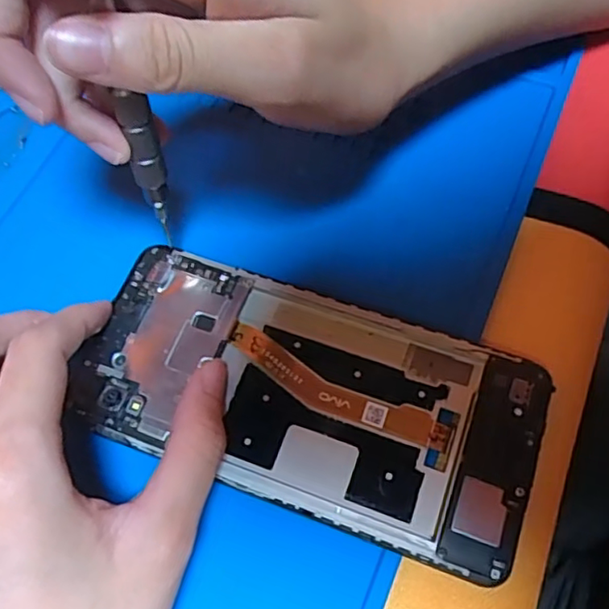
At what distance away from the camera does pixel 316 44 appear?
0.155 m

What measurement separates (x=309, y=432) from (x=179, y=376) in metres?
0.047

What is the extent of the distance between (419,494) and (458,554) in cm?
2.0

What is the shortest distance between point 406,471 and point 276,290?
76mm

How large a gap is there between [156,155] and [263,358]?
0.244ft

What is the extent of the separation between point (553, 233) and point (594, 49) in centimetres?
9.9

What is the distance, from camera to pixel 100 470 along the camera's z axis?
19.7 cm

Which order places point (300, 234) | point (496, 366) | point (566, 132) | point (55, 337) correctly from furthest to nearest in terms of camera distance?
point (566, 132) → point (300, 234) → point (496, 366) → point (55, 337)

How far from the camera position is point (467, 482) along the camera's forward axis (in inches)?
7.20

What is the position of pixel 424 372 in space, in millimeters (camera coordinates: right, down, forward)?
(40, 23, 204)

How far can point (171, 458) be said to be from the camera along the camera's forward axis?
0.175m

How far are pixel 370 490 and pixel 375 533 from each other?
0.013 m

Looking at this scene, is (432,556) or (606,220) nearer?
(432,556)

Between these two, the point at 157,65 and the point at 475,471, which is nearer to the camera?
the point at 157,65

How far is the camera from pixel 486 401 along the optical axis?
19.4cm

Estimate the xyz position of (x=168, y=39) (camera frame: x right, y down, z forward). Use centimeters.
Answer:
(-3.3, -6.4, 14.7)

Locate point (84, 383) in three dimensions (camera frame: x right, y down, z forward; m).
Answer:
(-0.074, 0.027, 0.205)

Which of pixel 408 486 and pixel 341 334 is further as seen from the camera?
pixel 341 334

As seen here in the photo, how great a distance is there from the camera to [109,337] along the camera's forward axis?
0.210m

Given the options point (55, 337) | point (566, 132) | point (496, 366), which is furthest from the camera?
point (566, 132)

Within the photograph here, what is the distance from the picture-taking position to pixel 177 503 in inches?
6.65

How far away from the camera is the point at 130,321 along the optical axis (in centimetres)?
21.2

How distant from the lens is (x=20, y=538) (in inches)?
5.61
